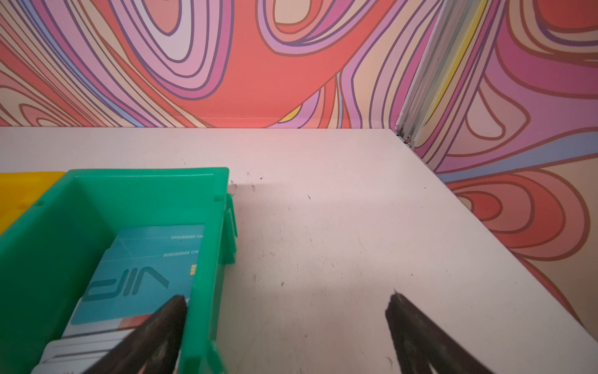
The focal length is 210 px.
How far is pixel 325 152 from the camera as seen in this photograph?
1.143 feet

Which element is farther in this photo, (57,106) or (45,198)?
(57,106)

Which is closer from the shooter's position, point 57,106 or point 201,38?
point 201,38

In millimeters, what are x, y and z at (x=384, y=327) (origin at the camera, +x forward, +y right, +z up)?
(165, 76, -104)

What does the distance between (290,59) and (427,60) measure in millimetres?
247

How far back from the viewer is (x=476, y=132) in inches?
12.67

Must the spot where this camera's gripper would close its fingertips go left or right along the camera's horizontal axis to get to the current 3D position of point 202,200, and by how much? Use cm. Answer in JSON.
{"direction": "left", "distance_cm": 7.7}

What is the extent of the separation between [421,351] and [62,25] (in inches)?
21.46

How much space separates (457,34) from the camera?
1.117 ft

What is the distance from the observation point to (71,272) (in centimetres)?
15.4

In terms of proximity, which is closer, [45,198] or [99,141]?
[45,198]

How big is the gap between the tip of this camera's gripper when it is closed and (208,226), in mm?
71

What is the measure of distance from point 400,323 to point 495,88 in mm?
371

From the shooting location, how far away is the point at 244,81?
386 mm

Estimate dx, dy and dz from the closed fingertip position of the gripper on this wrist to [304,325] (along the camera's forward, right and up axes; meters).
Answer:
(0.069, 0.013, -0.051)

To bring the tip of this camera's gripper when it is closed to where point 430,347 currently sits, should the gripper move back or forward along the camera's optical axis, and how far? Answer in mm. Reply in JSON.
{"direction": "back", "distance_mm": 25}

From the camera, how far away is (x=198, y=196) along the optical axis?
189 mm

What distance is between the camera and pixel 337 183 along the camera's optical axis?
0.292 m

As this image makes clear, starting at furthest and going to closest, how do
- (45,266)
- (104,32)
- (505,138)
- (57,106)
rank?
(57,106) > (104,32) > (505,138) > (45,266)

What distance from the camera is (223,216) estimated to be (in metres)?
0.145

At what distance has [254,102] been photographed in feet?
1.345

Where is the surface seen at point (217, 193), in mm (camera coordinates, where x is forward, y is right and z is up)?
(162, -54, -5)

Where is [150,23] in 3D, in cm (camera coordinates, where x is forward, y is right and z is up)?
(32.9, -21.6, 24.0)

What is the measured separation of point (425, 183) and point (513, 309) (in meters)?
0.159

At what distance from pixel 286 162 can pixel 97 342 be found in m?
0.258

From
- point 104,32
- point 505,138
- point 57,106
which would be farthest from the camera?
point 57,106

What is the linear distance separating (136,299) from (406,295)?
0.715 ft
